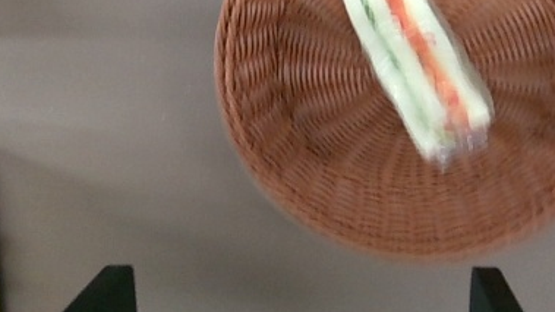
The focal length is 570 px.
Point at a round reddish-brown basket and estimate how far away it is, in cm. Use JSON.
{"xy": [273, 144], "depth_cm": 44.7}
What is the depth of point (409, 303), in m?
0.516
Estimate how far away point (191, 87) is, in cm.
47.9
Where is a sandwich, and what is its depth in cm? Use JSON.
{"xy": [413, 56], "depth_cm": 35.3}
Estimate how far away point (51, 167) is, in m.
0.517
